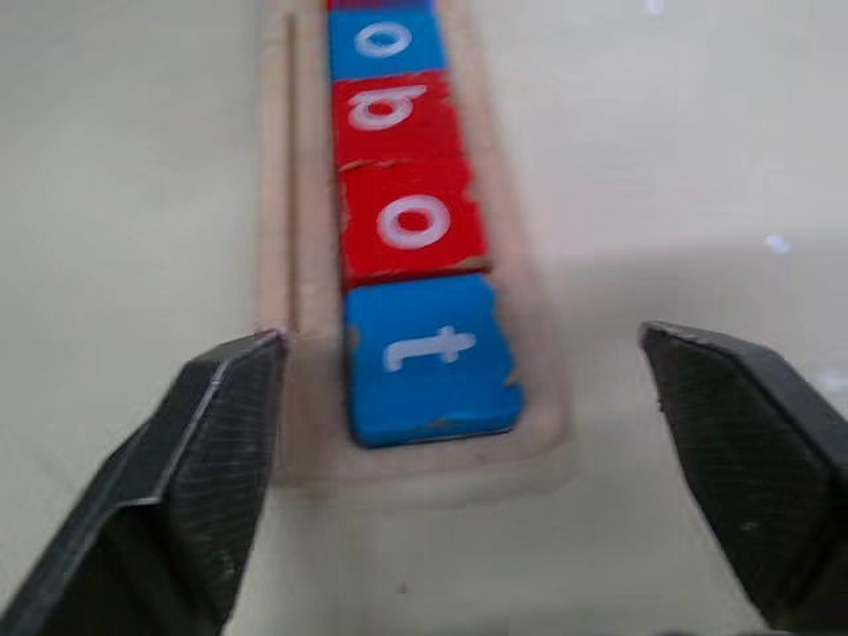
(1) The blue block at x=431, y=361 less wide than 0.07m?
Solution: Yes.
(2) I need the actual distance from the red block at x=411, y=219 to the blue block at x=431, y=361, not the on-screen one.
Solution: Approximately 0.03m.
(3) To grasp the red block at x=411, y=219, what opening width is needed?
Solution: Approximately 0.03m.
